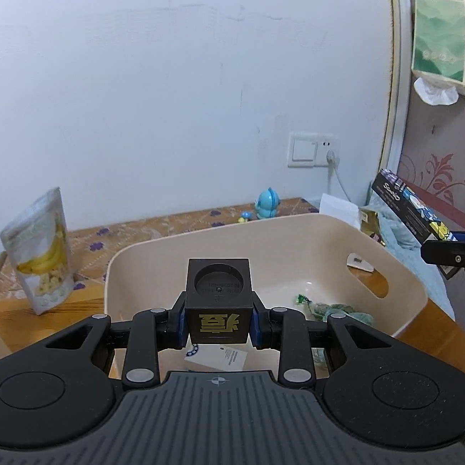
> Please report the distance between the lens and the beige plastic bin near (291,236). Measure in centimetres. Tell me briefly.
35.3 cm or so.
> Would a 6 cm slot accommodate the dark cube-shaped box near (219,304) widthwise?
Yep.
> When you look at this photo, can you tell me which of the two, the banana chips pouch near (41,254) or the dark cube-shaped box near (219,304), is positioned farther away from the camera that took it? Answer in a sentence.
That's the banana chips pouch.
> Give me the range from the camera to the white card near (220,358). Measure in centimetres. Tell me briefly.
About 24.5 cm from the camera.
